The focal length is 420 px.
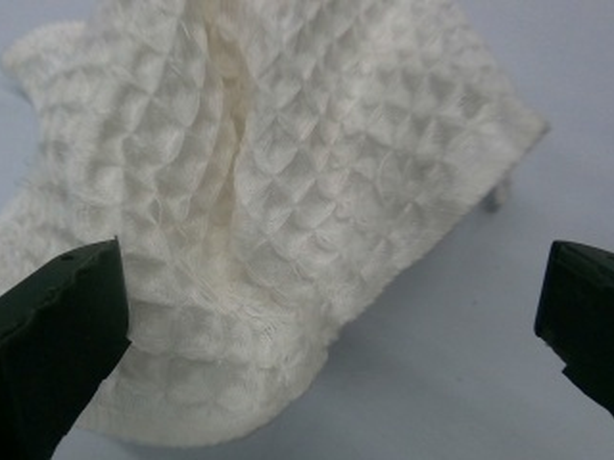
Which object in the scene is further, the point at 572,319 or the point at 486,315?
the point at 486,315

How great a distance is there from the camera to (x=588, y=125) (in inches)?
6.97

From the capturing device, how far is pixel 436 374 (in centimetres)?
15.3

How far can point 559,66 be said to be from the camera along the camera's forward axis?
0.603 ft

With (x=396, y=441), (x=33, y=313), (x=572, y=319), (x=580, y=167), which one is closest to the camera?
(x=33, y=313)

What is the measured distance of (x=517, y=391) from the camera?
0.499 feet

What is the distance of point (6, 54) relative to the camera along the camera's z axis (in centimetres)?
17.7

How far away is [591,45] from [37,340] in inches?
9.07

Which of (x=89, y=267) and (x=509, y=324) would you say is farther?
(x=509, y=324)

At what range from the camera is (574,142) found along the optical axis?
0.175 meters

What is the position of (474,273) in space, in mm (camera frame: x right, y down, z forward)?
(64, 17, 162)

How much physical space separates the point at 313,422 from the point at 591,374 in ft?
0.315

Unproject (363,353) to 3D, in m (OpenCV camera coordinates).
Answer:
(0.021, 0.046, 0.155)

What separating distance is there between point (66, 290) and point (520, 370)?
0.152m

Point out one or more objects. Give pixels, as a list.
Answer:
- crumpled white waffle-weave cloth [273, 173]

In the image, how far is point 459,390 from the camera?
0.152 metres

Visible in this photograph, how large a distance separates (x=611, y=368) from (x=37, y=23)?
9.49 inches

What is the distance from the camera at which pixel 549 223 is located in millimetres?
167
